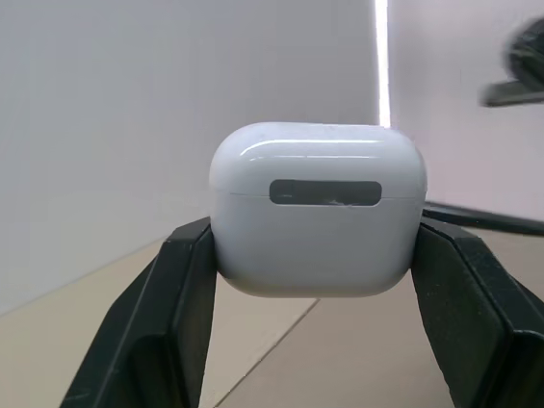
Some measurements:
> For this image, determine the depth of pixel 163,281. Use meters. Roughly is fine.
0.07m
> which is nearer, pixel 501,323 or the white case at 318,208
Pixel 501,323
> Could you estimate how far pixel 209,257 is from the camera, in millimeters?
87mm
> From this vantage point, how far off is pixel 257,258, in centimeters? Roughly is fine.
9cm
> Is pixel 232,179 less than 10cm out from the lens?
Yes
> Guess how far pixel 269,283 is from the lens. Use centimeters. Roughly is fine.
9cm
